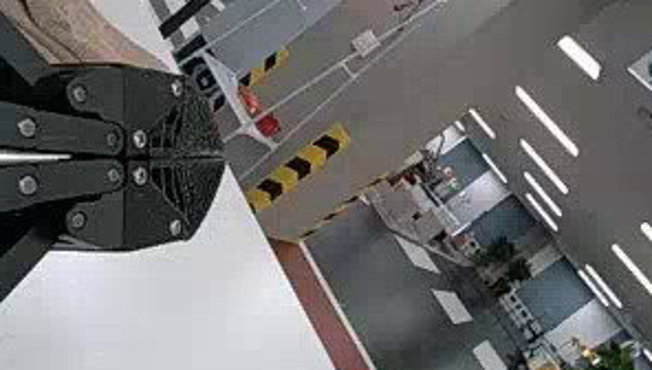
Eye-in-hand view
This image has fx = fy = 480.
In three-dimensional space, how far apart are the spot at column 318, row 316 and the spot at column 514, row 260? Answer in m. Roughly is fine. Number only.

11.0

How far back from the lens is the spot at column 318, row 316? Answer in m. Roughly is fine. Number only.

2.9

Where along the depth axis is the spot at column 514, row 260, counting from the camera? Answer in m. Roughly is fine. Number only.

12.5

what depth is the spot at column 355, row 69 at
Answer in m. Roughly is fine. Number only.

2.5

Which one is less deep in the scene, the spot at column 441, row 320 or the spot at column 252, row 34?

spot at column 252, row 34

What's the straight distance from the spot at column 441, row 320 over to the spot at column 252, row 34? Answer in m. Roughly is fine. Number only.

4.5

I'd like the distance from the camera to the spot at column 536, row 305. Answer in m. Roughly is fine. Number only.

12.3

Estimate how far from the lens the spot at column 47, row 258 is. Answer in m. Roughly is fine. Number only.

0.4

